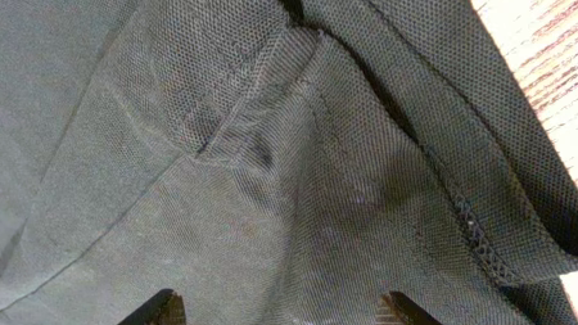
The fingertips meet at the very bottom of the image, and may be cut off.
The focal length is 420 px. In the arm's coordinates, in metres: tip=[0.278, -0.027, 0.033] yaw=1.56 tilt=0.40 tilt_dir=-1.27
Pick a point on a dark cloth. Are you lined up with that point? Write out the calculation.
Dark cloth: at (203, 112)
Where the gripper would land: (329, 210)
Offset right in the image ≈ -0.041 m
Offset up in the image ≈ 0.026 m
Image right, in the arm's axes = (cos(yaw), sin(yaw)) = (cos(1.56), sin(1.56)) = (0.011, 1.000)
Image up, in the arm's axes = (-sin(yaw), cos(yaw)) = (-1.000, 0.011)
Move = offset right · image right + offset up · image up = -0.041 · (0.011, 1.000) + 0.026 · (-1.000, 0.011) = (-0.026, -0.041) m
Goal = tip + move = (0.278, -0.027) + (-0.026, -0.041) = (0.252, -0.068) m
Distance to move = √((-0.026)² + (-0.041)²) = 0.049 m
Lined up (within 0.02 m)? 0.049 ≥ 0.02, so no
